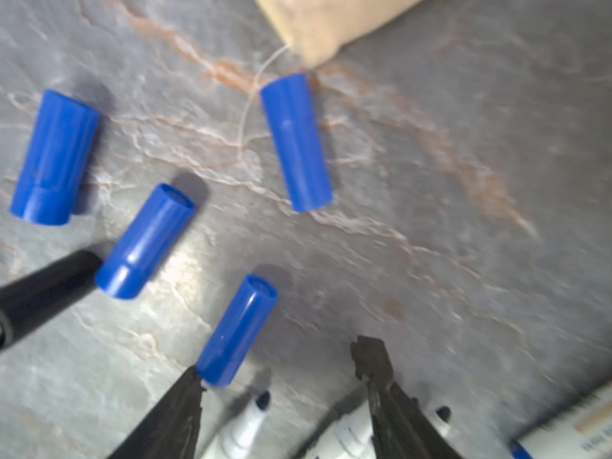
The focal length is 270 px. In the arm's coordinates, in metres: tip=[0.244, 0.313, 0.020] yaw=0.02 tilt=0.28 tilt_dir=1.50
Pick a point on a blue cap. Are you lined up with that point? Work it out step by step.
Blue cap: at (237, 331)
Spot straight below the gripper: (281, 367)
Gap right in the image ≈ -0.015 m
Gap up in the image ≈ 0.021 m
Image right, in the arm's axes = (cos(yaw), sin(yaw)) = (cos(0.02), sin(0.02)) = (1.000, 0.020)
Image up, in the arm's axes = (-sin(yaw), cos(yaw)) = (-0.020, 1.000)
Move = gap right * image right + gap up * image up = -0.015 * (1.000, 0.020) + 0.021 * (-0.020, 1.000) = (-0.015, 0.021) m
New position = tip + move = (0.244, 0.313) + (-0.015, 0.021) = (0.229, 0.334) m
Length of the move = sqrt((-0.015)^2 + 0.021^2) = 0.026 m
Lined up (within 0.02 m)? 0.026 >= 0.02, so no
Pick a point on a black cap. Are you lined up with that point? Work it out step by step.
Black cap: at (23, 300)
Spot straight below the gripper: (281, 367)
Gap right in the image ≈ -0.064 m
Gap up in the image ≈ 0.039 m
Image right, in the arm's axes = (cos(yaw), sin(yaw)) = (cos(0.02), sin(0.02)) = (1.000, 0.020)
Image up, in the arm's axes = (-sin(yaw), cos(yaw)) = (-0.020, 1.000)
Move = gap right * image right + gap up * image up = -0.064 * (1.000, 0.020) + 0.039 * (-0.020, 1.000) = (-0.065, 0.038) m
New position = tip + move = (0.244, 0.313) + (-0.065, 0.038) = (0.179, 0.351) m
Length of the move = sqrt((-0.065)^2 + 0.038^2) = 0.075 m
Lined up (within 0.02 m)? 0.075 >= 0.02, so no
